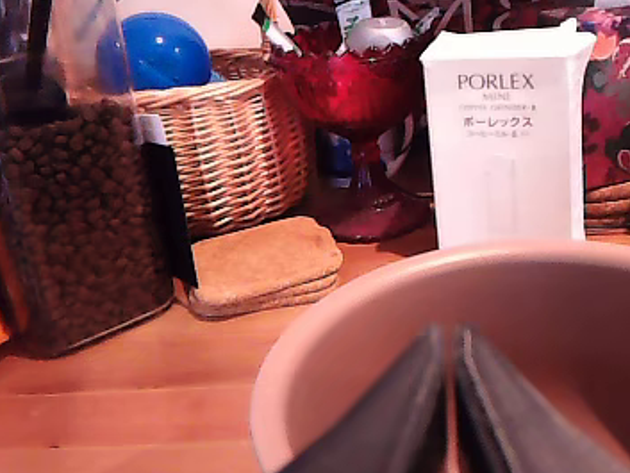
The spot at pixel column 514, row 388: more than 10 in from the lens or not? no
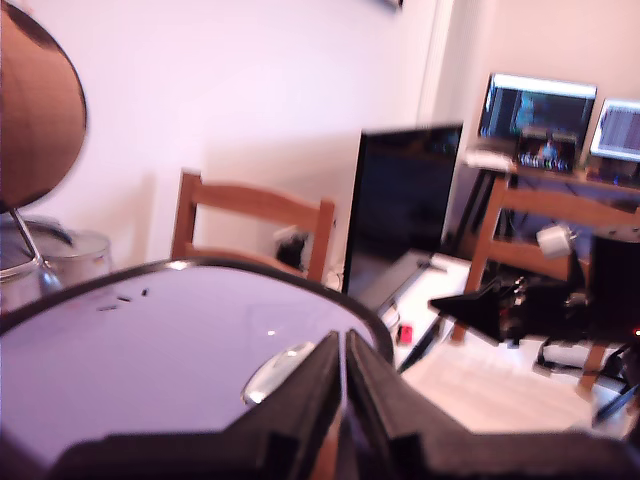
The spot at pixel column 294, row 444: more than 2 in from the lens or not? yes
